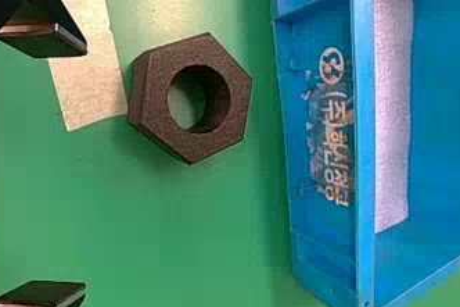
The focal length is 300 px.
Query: How wide do my fingers need to spread to hold the black hexagonal nut? Give it in cm. Format: JSON
Result: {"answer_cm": 8.8}
Query: The black hexagonal nut is how far from the camera? Give it in cm. Format: JSON
Result: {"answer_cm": 21.6}
